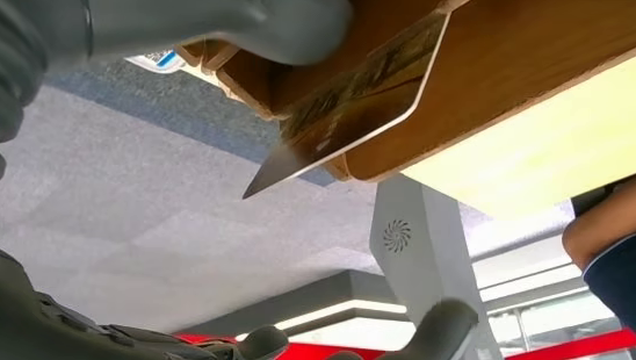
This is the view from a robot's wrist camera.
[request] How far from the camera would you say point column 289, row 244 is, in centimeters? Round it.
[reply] About 315 centimeters
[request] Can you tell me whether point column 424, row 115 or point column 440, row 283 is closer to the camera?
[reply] Point column 424, row 115
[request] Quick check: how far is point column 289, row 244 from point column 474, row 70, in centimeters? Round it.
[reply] About 305 centimeters
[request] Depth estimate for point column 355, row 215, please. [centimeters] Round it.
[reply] About 284 centimeters
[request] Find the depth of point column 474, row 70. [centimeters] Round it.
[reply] About 14 centimeters
